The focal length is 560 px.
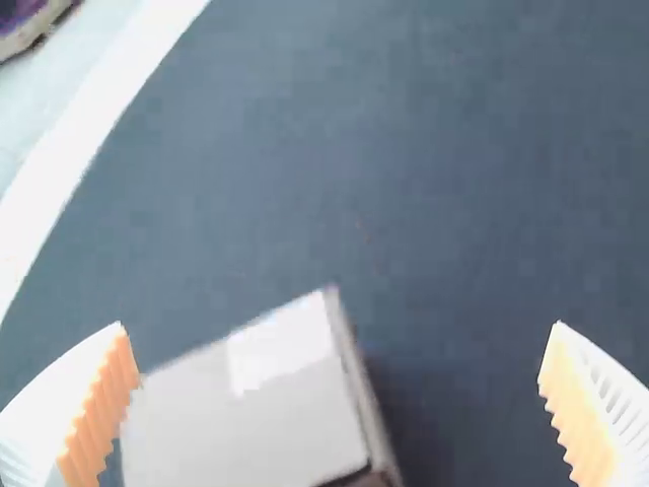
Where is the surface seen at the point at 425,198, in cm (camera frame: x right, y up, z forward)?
(9.2, 5.6, 54.3)

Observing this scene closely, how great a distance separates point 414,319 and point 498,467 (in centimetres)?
15.2

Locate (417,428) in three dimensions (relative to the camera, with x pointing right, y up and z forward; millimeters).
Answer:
(64, -131, 402)

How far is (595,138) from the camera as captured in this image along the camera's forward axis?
0.517m

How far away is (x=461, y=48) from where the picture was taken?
26.73 inches

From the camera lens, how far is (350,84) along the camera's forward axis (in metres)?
0.705

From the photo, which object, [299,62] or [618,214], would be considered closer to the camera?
[618,214]

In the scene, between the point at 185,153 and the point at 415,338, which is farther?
the point at 185,153

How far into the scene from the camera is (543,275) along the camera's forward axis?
449 millimetres

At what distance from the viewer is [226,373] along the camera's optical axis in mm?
378

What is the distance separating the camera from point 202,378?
381 millimetres

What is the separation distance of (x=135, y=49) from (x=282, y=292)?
2.866 ft

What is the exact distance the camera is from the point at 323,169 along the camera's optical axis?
0.616 metres

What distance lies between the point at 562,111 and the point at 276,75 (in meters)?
0.422

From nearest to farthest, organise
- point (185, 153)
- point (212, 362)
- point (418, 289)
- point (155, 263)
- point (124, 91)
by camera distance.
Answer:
point (212, 362) < point (418, 289) < point (155, 263) < point (185, 153) < point (124, 91)

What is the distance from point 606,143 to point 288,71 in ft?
1.541

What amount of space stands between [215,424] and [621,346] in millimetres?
312

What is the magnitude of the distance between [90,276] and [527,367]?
1.647 feet

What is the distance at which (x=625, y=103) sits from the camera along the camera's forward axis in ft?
1.742

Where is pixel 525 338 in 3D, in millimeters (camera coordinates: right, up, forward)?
(154, -66, 419)

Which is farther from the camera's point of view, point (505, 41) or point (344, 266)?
point (505, 41)

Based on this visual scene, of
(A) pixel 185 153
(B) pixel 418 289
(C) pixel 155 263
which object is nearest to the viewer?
(B) pixel 418 289

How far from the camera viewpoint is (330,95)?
2.310ft
